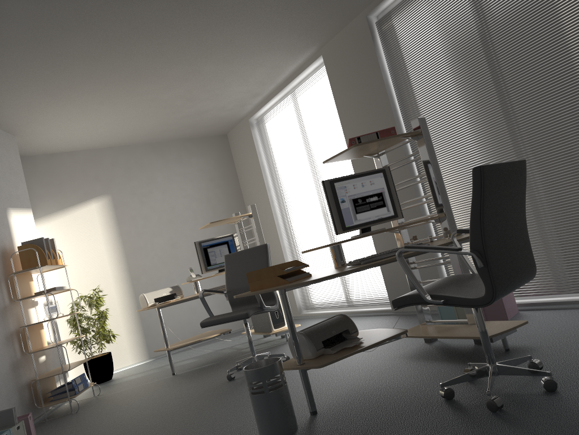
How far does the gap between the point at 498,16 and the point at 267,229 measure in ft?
14.5

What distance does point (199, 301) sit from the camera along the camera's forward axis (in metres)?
7.22

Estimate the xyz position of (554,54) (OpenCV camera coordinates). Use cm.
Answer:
(183, -112, 347)

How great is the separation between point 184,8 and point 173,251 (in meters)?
3.92

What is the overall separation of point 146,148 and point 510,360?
5.99 m

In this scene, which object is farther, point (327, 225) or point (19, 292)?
point (327, 225)

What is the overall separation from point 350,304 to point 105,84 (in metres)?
3.66

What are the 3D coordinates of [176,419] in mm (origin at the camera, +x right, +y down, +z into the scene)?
(-773, 1379, 3420)

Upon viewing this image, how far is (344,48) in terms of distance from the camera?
205 inches

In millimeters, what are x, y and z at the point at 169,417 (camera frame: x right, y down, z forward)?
(-844, 1406, 3538)

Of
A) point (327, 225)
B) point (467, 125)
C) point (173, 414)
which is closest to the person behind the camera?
point (173, 414)

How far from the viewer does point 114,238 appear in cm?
682

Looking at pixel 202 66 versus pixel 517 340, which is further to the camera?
pixel 202 66

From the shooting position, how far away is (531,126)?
12.1 ft

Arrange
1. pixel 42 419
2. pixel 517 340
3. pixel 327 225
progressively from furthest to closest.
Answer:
1. pixel 327 225
2. pixel 42 419
3. pixel 517 340

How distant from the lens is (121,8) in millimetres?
3770

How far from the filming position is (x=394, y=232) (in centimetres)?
372

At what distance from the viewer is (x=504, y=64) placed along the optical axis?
12.4ft

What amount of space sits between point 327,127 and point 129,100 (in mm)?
2281

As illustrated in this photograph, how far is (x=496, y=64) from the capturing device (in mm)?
3847

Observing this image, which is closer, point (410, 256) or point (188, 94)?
point (410, 256)

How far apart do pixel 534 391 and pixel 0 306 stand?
14.3ft

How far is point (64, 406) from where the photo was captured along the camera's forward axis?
199 inches
